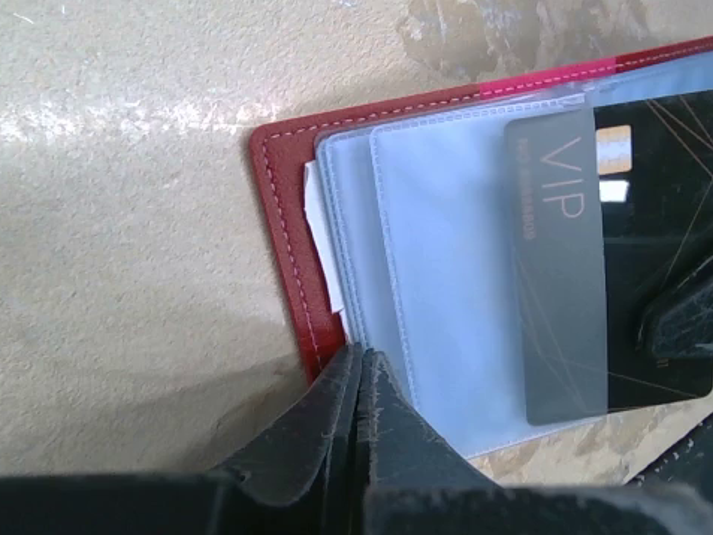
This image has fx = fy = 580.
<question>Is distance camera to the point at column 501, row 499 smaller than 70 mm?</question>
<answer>yes</answer>
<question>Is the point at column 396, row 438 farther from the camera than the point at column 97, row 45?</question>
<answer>no</answer>
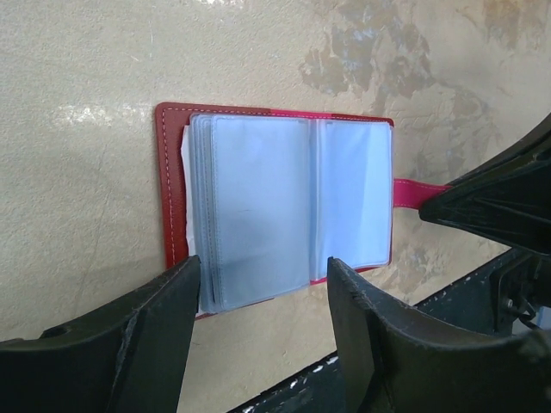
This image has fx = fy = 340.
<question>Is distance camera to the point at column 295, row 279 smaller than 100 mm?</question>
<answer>no</answer>
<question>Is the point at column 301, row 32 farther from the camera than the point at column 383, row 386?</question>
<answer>yes</answer>
